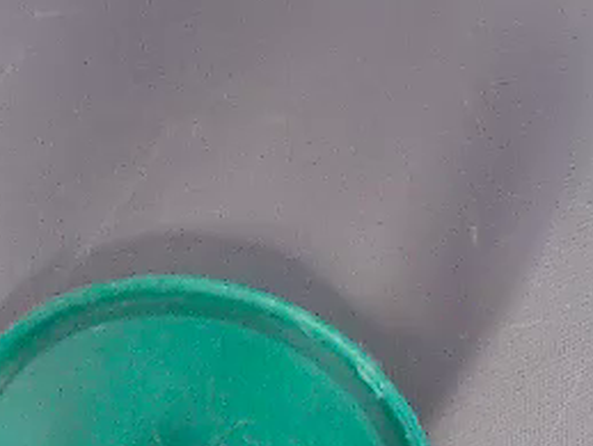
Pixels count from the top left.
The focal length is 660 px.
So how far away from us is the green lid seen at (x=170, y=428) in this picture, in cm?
9.7 centimetres
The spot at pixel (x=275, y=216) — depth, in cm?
10.3 centimetres
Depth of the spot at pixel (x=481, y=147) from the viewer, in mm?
106 millimetres
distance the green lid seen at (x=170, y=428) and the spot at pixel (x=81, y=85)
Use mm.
59 millimetres
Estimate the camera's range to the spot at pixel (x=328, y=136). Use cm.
10.5 centimetres
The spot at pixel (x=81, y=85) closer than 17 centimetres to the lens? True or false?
True
